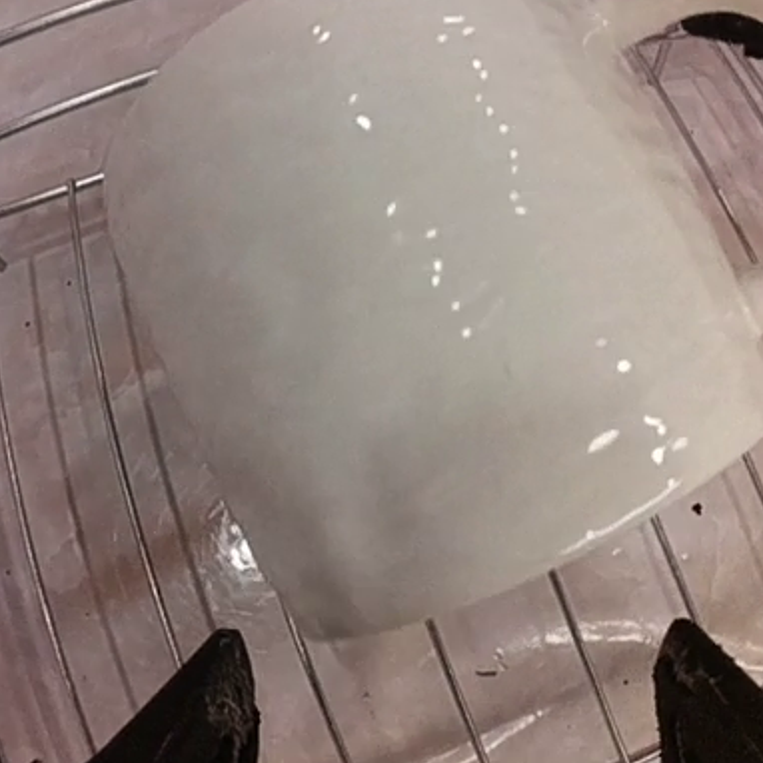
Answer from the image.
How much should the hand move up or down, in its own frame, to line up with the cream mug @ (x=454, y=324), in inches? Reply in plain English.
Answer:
The up/down offset of the cream mug @ (x=454, y=324) from the tool axis, in the gripper's own frame, is 2.0 inches up.
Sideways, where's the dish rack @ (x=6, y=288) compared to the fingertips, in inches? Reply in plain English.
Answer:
5.5 inches left to line up with the dish rack @ (x=6, y=288).
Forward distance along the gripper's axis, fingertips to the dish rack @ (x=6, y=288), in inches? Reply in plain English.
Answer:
Looks like 4.6 inches.
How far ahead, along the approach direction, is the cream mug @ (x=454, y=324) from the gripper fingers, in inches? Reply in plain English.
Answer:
0.4 inches forward.
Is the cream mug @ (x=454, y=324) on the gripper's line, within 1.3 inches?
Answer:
no
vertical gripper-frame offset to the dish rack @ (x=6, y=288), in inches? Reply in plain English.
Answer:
Target offset 0.3 inches up.
